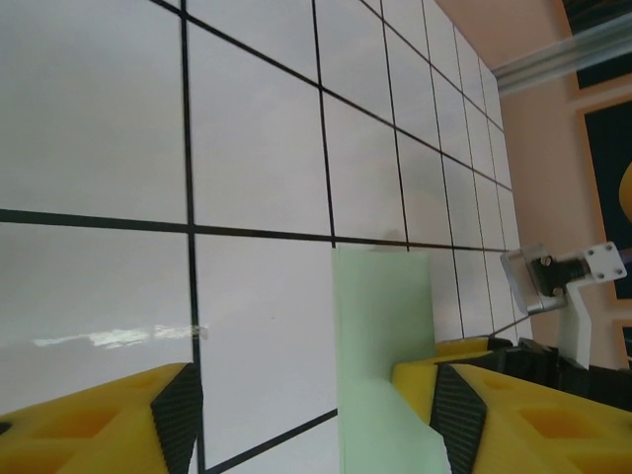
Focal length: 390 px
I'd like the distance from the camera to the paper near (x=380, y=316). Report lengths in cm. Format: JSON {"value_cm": 27.2}
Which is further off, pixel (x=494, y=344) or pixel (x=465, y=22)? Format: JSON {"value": "pixel (x=465, y=22)"}
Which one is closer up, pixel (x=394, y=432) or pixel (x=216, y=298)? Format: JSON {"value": "pixel (x=216, y=298)"}
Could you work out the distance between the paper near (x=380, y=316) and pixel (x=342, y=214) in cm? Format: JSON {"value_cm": 7.7}
